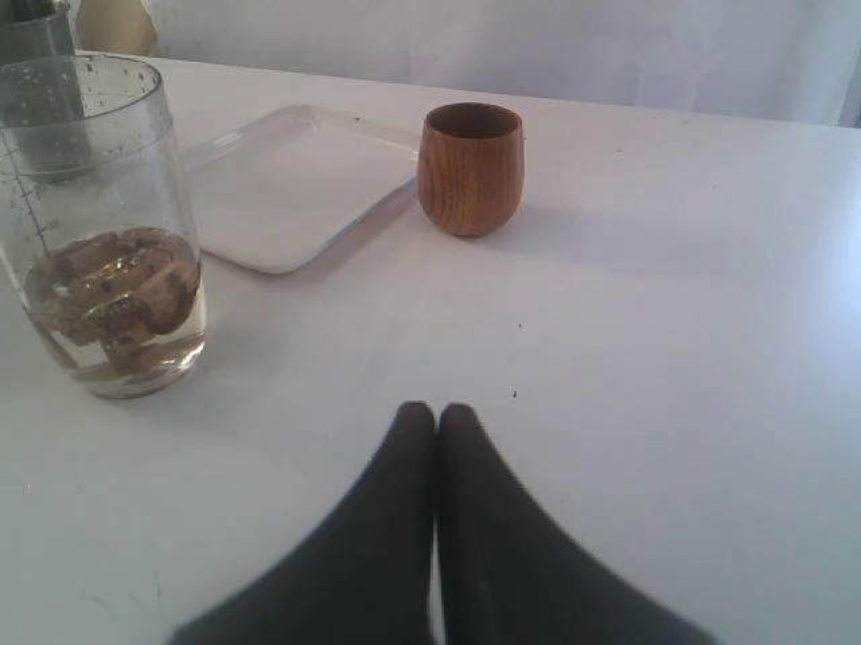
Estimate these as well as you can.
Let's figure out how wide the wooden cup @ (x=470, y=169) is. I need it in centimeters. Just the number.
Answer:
7.2
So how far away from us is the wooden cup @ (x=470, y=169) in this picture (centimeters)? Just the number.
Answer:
43.4
